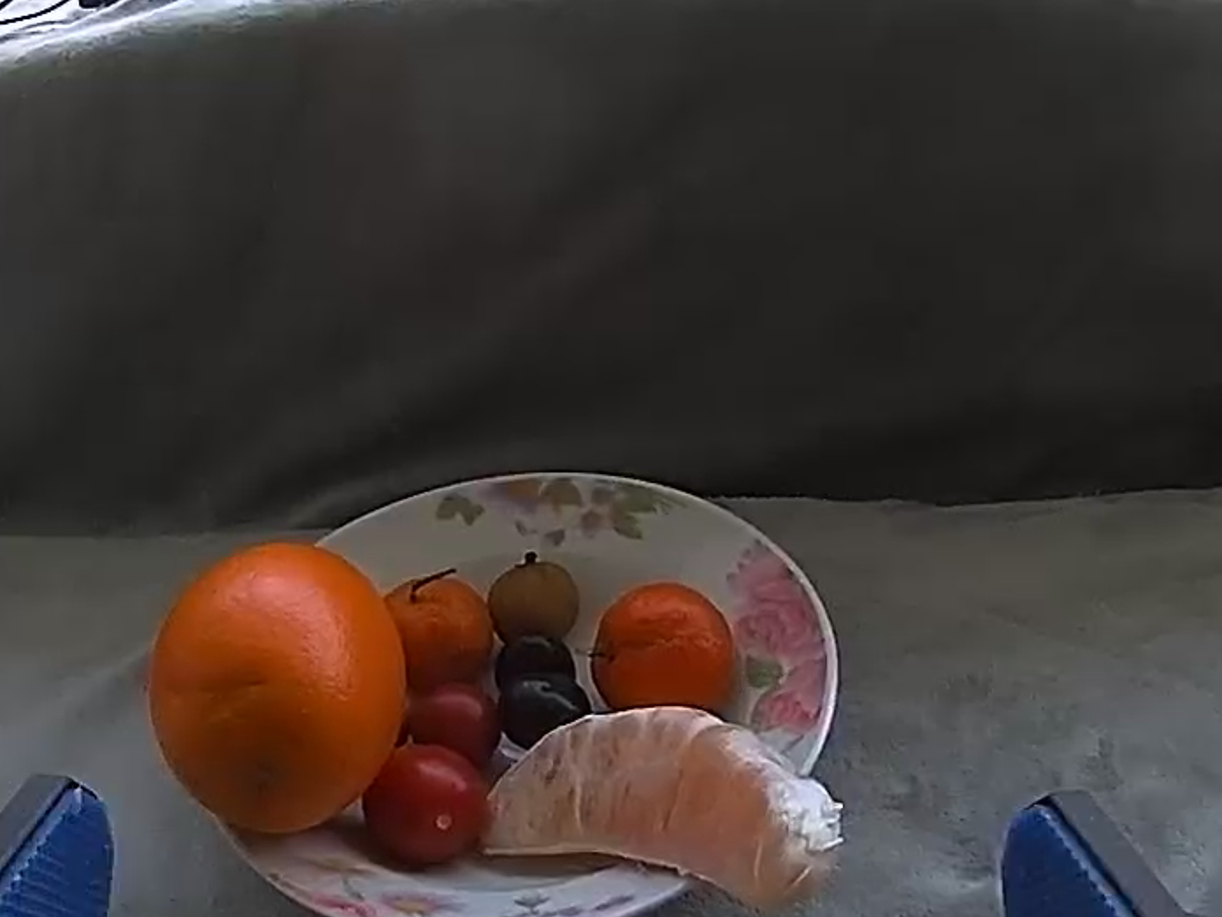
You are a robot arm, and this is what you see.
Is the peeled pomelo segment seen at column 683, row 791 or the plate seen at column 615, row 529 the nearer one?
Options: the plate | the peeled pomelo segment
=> the peeled pomelo segment
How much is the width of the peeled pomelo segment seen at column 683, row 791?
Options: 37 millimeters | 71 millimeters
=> 37 millimeters
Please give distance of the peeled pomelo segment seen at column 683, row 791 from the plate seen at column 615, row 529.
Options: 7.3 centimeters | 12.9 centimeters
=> 12.9 centimeters
